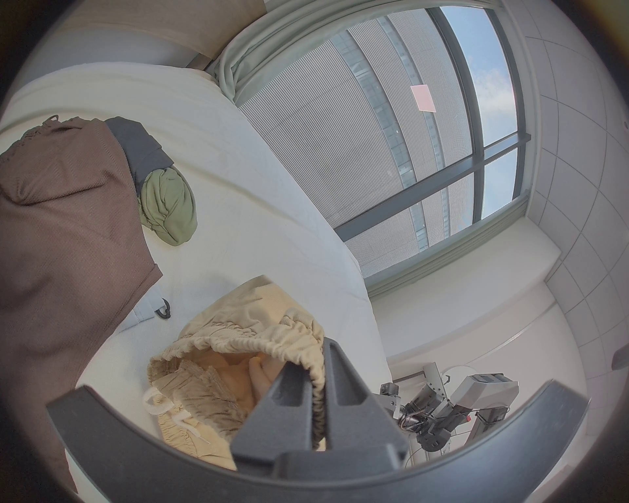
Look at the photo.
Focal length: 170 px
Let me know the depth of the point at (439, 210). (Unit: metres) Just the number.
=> 1.44
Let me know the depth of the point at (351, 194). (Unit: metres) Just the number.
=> 1.36
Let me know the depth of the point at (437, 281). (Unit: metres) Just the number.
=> 1.78
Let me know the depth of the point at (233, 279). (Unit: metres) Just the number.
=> 0.30
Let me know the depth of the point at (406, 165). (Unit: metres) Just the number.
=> 1.22
